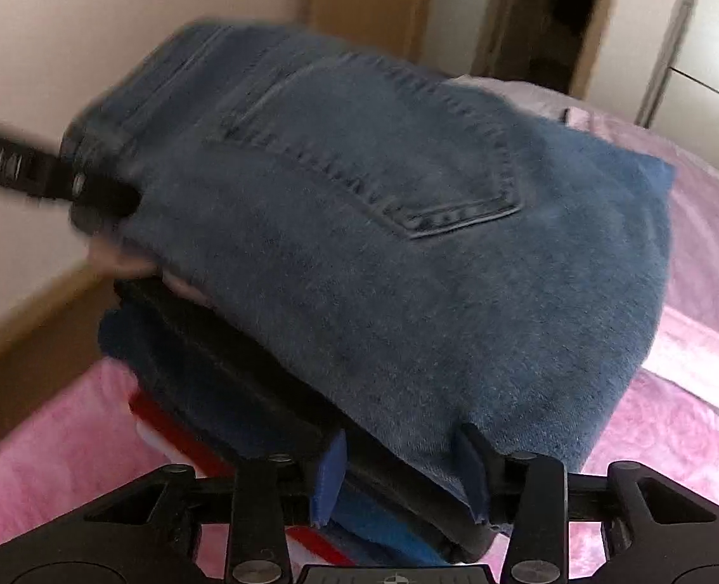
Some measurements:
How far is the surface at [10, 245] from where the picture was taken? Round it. I'd say 0.99 metres.
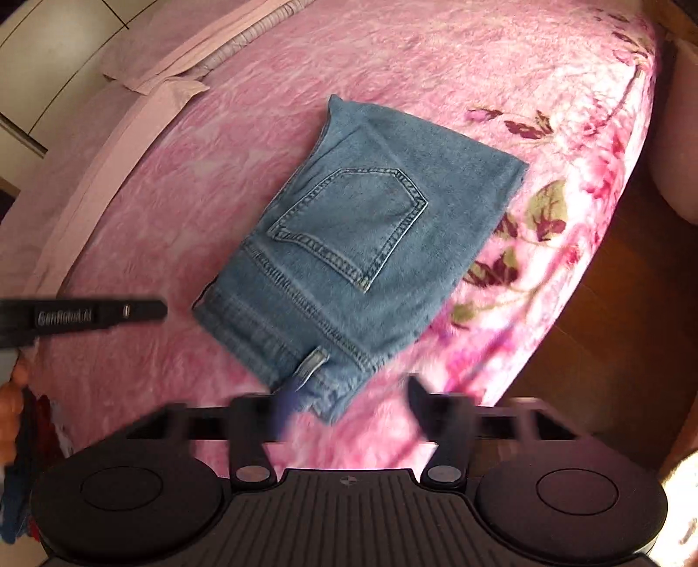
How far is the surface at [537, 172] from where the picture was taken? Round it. I'd say 0.30 metres.
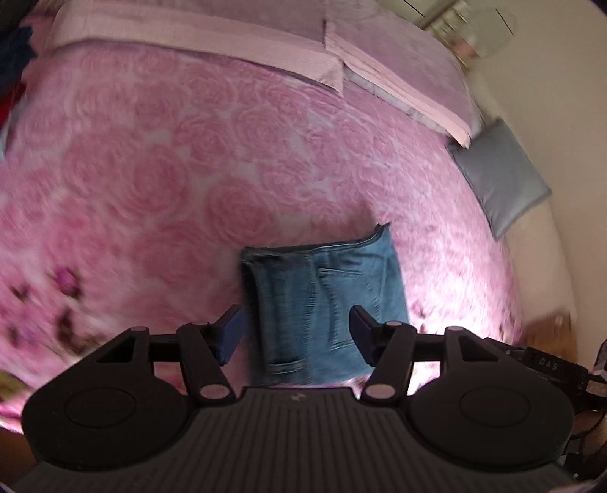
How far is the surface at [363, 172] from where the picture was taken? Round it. I'd say 0.62 metres.
